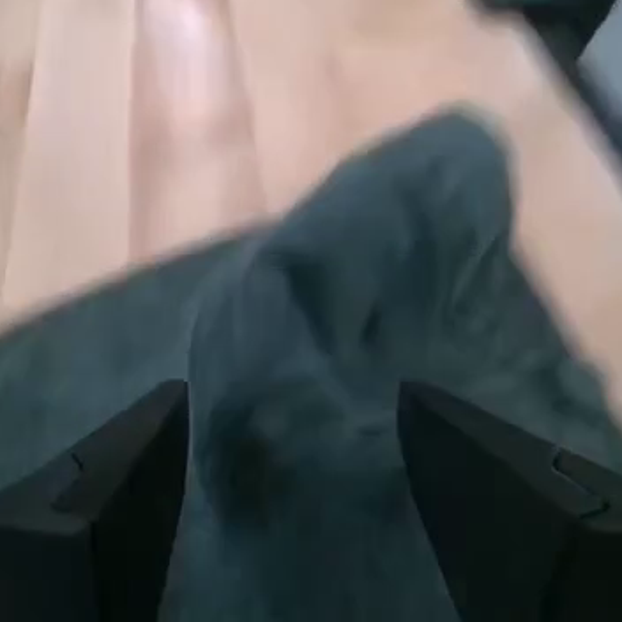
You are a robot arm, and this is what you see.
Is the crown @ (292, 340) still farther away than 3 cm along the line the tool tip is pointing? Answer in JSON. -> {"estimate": true}
